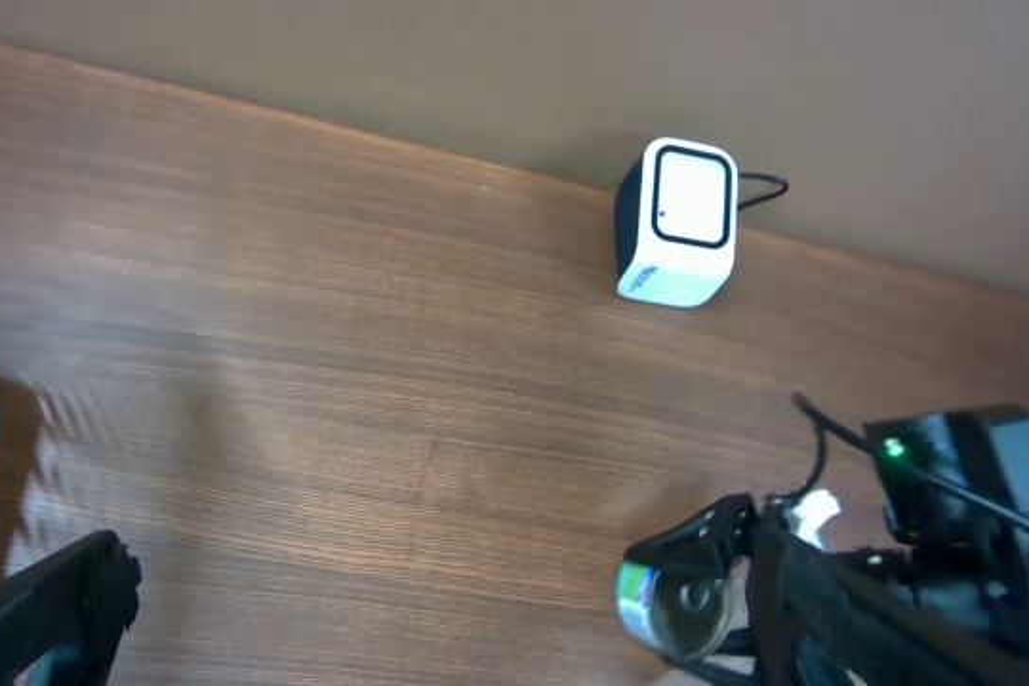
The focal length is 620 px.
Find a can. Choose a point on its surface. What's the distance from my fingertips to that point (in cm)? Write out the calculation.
Where the fingertips would meet: pixel (435, 562), depth ≈ 9.5 cm
Can: pixel (675, 606), depth ≈ 38.2 cm
Ahead = object depth − fingertip depth = 38.2 − 9.5 = 28.7 cm
Right of the fingertips ≈ 14.6 cm
Down from the fingertips ≈ 13.0 cm
Straight-line distance = √(ahead² + right² + down²) = √(28.7² + 14.6² + 13.0²) = 34.7 cm
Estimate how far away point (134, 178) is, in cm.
50.6
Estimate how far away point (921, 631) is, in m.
0.06
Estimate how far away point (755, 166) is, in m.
0.58
